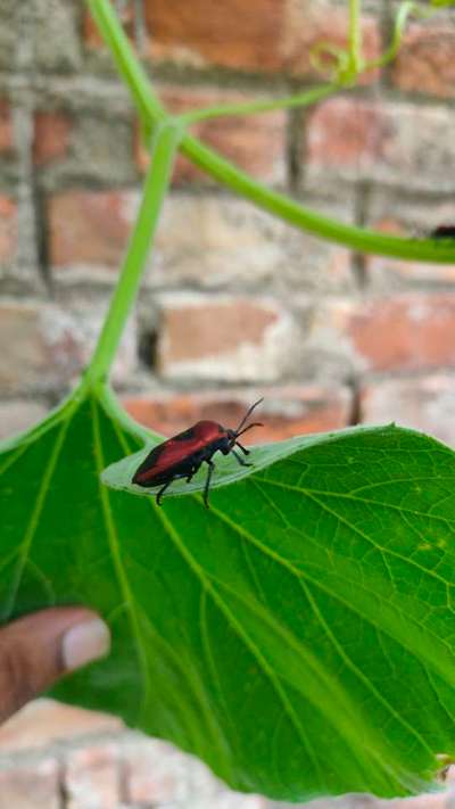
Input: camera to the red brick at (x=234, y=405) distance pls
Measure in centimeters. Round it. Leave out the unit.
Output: 132
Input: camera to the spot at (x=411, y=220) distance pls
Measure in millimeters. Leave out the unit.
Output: 1370
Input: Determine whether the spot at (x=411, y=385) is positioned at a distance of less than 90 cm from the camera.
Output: no
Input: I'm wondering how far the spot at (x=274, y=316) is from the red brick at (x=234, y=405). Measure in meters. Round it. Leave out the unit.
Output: 0.09
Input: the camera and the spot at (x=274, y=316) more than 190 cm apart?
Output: no
